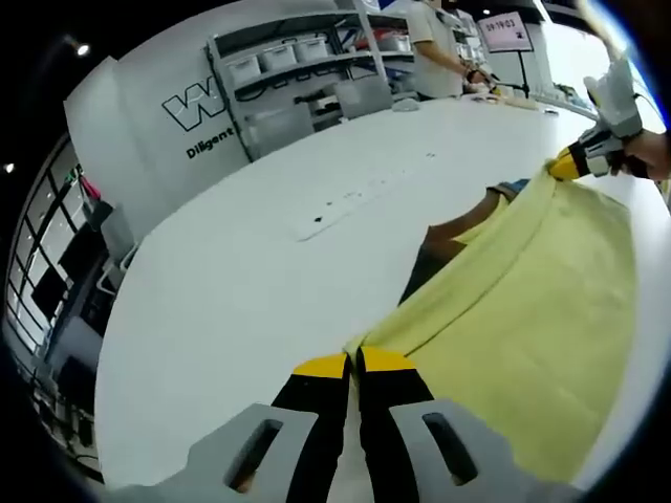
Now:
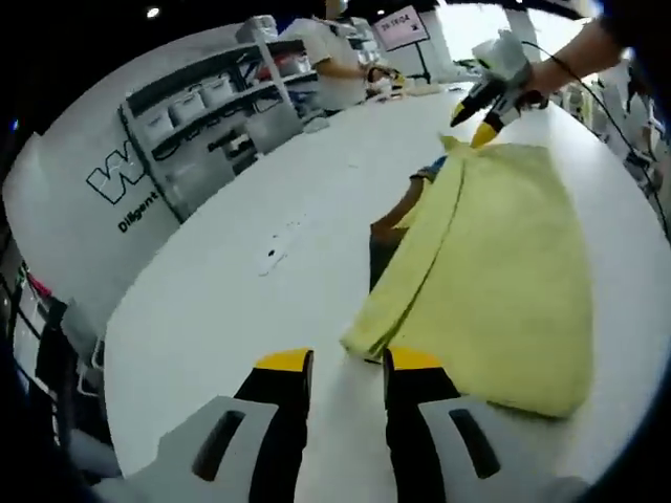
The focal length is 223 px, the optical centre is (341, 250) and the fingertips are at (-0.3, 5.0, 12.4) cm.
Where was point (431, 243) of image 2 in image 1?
[485, 273]
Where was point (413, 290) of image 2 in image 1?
[445, 320]
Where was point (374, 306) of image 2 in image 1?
[396, 321]
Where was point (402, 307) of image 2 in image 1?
[426, 334]
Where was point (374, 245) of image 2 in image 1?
[425, 251]
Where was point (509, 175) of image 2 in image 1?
[586, 226]
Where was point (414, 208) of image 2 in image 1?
[481, 224]
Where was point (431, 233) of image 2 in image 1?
[490, 261]
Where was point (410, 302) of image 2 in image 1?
[437, 331]
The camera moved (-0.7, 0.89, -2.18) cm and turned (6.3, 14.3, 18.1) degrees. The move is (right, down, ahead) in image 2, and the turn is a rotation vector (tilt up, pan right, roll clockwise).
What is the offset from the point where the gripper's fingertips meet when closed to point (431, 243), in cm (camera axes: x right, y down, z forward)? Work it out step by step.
Match in image 1: (485, 273)
Lens distortion: too large to triangulate
Depth: about 18.1 cm
Right of the camera: about 7.7 cm
Down from the camera: about -0.6 cm
From the fingertips = (right, down, depth) - fingertips = (7.7, -0.6, 18.1) - (-0.3, 5.0, 12.4) = (8.0, -5.6, 5.7) cm
Is that point where the fingertips would close? no
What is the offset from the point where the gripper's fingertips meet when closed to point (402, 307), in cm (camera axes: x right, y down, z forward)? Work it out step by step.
Match in image 1: (426, 334)
Lens distortion: small
Corrected for the turn = (426, 334) rotated by (-6.3, -14.3, -18.1) degrees = (394, 334)
Disparity in y = 334 - 307 = 27 px
Pixels from centre = 334 - 250 = 84 px
Depth = (focal length * move down - pixels from centre * move ahead) / disparity = (223 * 0.89 - 84 * (-2.18)) / 27 = (198.47 - (-183.12)) / 27 = 381.59 / 27 = 14.1 cm
Right of the camera: about 4.0 cm
Down from the camera: about 3.8 cm
From the fingertips = (right, down, depth) - fingertips = (4.0, 3.8, 14.1) - (-0.3, 5.0, 12.4) = (4.3, -1.2, 1.7) cm
Is that point where the fingertips would close? no
